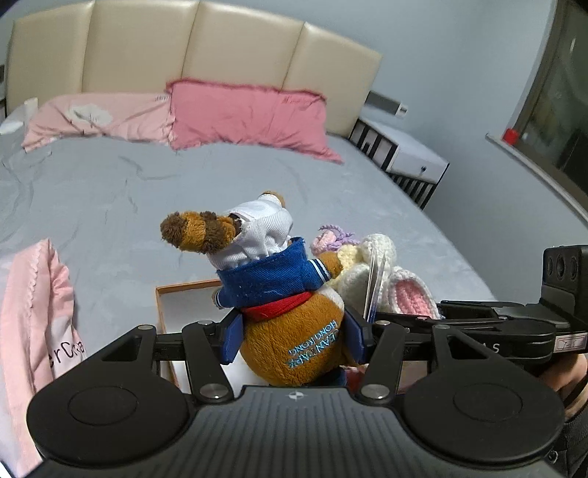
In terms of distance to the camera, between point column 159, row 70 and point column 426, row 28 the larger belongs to point column 426, row 28.
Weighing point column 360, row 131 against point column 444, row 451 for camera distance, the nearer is point column 444, row 451.
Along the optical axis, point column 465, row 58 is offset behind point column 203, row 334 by 46.6 inches.
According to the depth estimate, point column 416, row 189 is 58.7 inches from the camera.
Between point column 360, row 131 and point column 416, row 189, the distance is 18.7 inches.
